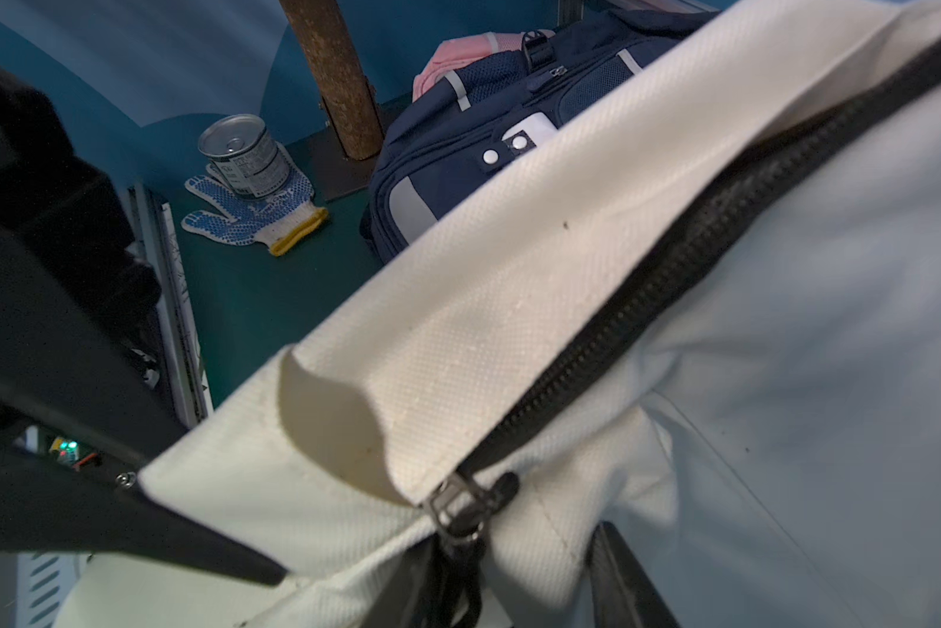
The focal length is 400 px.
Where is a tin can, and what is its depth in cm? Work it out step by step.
Position in the image: (236, 142)
Edge pixels: (223, 175), (270, 136)
Size in the image = √((270 − 223)² + (175 − 136)²) = 61 px
True size ≈ 7.2 cm
Distance = focal length × true size / size in the image = 400 × 7.2 / 61 = 47.2 cm
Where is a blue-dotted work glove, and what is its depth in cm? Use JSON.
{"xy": [271, 220], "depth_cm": 49.5}
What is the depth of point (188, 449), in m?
0.071
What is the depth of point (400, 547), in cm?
8.2
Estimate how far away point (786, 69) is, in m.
0.073
